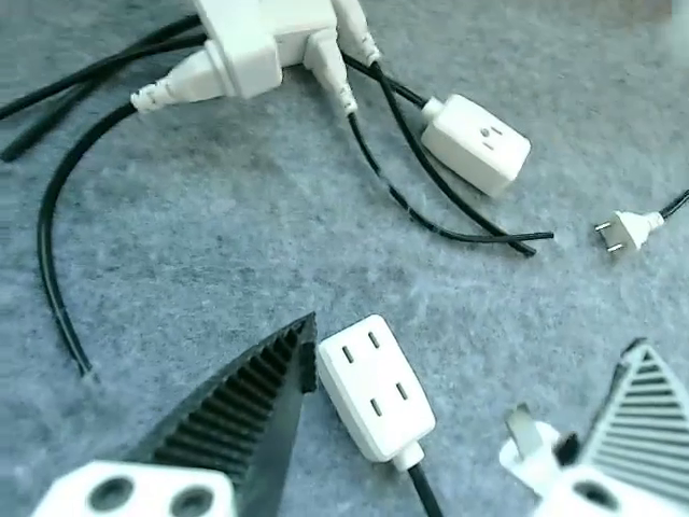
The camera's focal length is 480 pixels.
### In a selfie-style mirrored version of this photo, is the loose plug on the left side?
yes

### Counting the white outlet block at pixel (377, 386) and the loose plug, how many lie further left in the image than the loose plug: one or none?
one

